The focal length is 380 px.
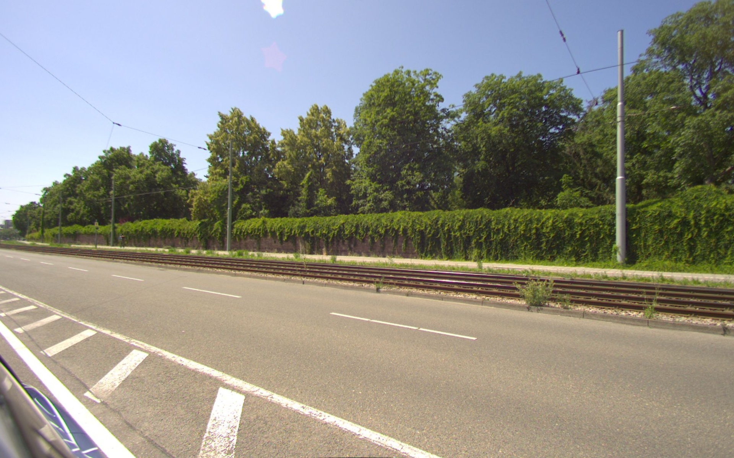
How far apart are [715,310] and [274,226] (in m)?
28.8

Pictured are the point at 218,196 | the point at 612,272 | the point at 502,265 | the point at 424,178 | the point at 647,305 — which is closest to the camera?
the point at 647,305

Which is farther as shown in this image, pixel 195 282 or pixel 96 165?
pixel 96 165

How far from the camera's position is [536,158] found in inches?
1157

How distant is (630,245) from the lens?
17.0 meters

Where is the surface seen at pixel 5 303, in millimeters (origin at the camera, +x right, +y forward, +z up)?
(-7975, 8559, -1647)

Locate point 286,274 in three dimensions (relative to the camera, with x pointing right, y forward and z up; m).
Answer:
(-3.04, 15.50, -1.86)

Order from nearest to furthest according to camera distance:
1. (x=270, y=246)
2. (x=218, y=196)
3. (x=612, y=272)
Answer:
1. (x=612, y=272)
2. (x=270, y=246)
3. (x=218, y=196)

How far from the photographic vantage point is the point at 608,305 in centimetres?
847

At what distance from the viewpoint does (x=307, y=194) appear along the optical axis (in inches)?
1316

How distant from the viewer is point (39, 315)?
7.10m

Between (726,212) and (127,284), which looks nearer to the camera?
(127,284)

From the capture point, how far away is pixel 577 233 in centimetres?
1827

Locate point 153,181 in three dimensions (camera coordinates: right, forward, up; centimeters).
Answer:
(-3147, 5788, 679)

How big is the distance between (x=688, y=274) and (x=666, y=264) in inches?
64.1

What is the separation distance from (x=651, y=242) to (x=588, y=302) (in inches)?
417

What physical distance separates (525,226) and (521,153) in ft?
29.5

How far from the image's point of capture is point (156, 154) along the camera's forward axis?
65.7 metres

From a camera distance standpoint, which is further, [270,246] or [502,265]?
[270,246]

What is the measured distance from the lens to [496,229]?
20.7m

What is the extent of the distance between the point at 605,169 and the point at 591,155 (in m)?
6.66

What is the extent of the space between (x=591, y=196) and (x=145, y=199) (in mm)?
58962

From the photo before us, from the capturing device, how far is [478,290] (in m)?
10.4
